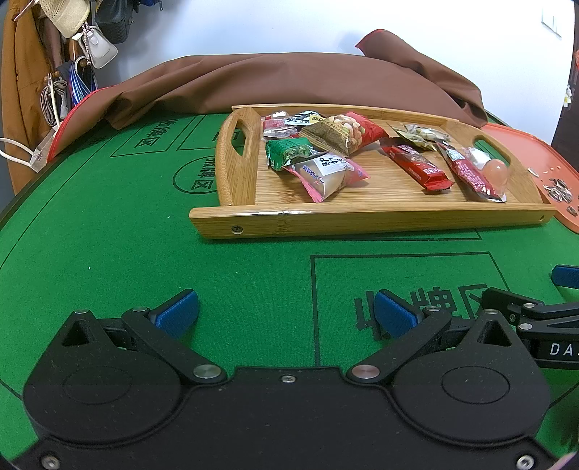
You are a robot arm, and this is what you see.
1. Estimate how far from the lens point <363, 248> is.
19.0cm
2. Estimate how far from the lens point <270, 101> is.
39.2cm
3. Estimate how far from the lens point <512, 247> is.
18.8cm
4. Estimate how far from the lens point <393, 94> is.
40.4cm
